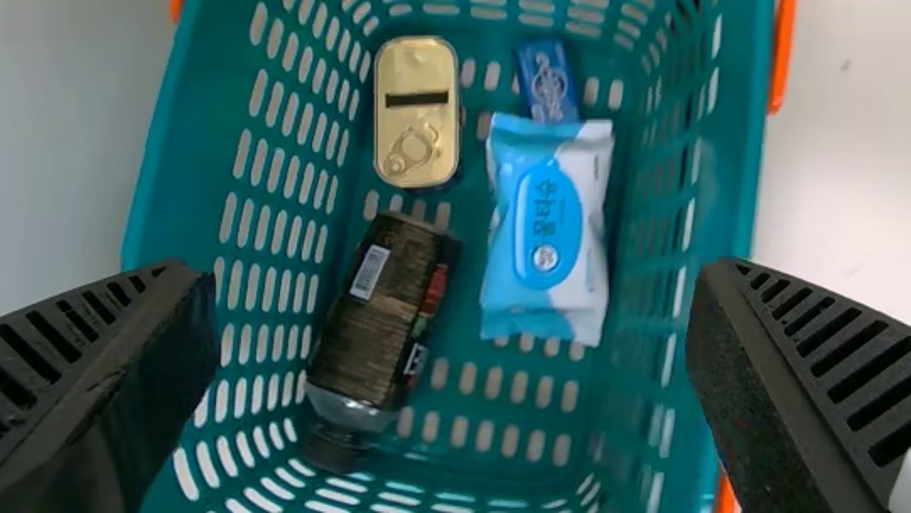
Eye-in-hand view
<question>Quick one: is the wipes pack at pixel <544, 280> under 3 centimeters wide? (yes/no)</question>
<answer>no</answer>
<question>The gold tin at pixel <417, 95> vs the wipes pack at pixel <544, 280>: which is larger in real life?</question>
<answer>the wipes pack</answer>
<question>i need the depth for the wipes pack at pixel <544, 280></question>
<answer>41.9 centimeters</answer>
